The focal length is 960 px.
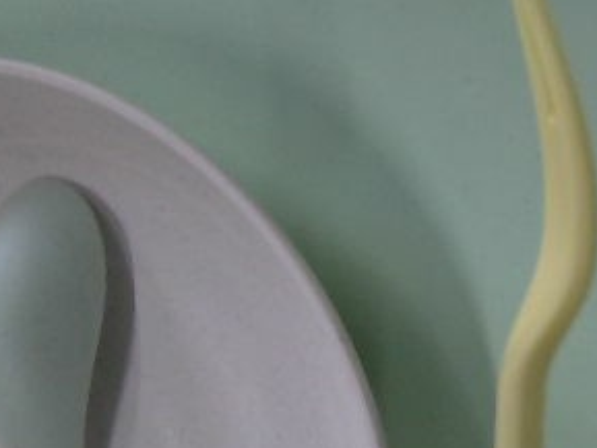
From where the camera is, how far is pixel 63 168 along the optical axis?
0.753 feet

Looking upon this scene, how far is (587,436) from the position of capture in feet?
0.630

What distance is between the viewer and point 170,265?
0.222 m

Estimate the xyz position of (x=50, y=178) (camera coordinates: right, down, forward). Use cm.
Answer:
(-5.6, -1.0, 23.1)

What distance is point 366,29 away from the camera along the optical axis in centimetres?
20.5

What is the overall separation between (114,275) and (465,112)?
0.089m

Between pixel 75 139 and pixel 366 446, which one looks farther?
pixel 75 139

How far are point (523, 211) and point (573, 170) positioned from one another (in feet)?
0.136

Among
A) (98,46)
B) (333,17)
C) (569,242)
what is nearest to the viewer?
(569,242)

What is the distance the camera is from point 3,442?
0.750ft

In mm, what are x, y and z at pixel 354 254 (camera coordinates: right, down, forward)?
(12, 7, 210)

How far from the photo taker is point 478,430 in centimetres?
20.2

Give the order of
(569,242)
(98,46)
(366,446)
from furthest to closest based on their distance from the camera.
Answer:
(98,46) > (366,446) > (569,242)

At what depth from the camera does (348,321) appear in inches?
8.36

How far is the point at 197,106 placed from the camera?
0.733 feet

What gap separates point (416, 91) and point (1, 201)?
10.4 centimetres

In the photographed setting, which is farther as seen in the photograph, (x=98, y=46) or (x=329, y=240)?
(x=98, y=46)

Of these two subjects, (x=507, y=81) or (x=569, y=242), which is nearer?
(x=569, y=242)

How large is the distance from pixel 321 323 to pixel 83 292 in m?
0.064

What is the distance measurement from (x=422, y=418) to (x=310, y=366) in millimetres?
27

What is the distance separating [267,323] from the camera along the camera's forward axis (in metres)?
0.211

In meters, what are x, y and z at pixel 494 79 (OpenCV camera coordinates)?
(0.040, -0.030, 0.194)

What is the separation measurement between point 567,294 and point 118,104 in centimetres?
9.7
